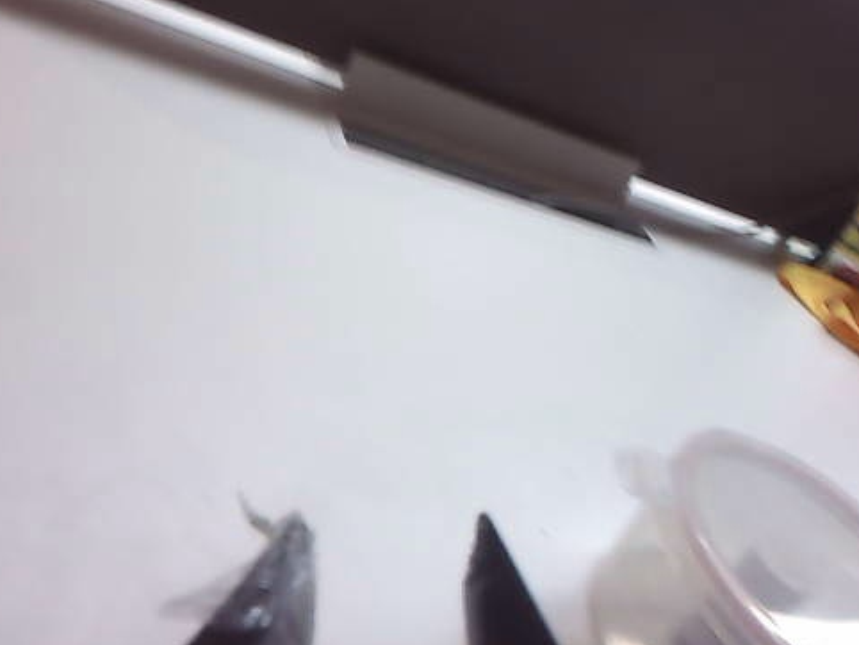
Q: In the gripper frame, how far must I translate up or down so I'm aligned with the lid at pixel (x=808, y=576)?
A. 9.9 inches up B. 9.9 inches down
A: B
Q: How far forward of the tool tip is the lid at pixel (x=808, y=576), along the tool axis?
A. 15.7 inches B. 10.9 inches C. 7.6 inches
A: C
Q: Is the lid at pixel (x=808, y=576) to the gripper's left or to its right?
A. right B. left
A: A
